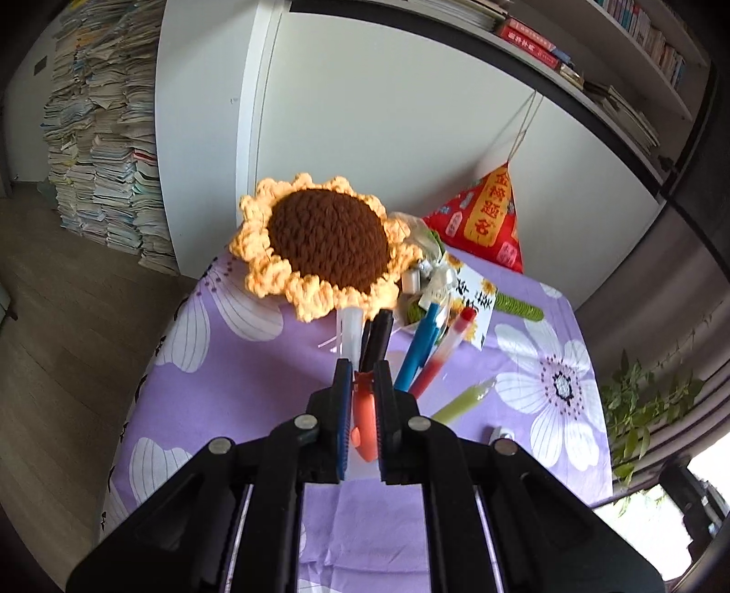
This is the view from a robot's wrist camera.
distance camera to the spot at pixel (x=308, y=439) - 7 centimeters
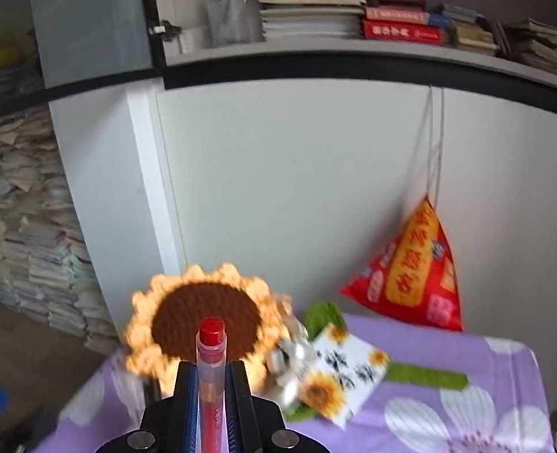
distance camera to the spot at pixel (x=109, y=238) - 75 centimeters
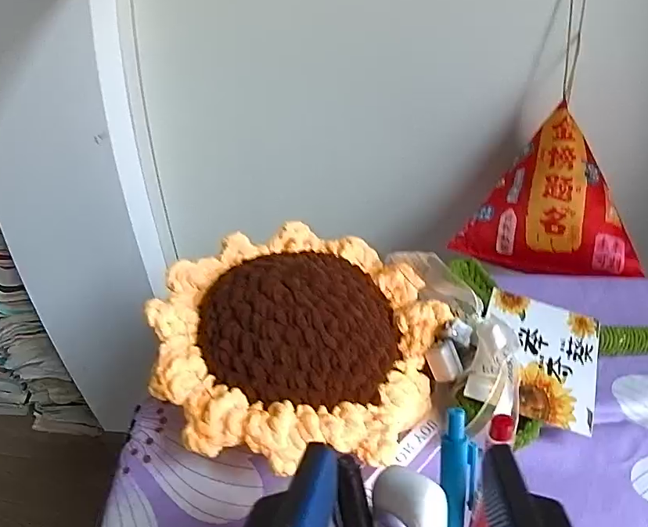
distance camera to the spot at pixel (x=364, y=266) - 37 centimeters
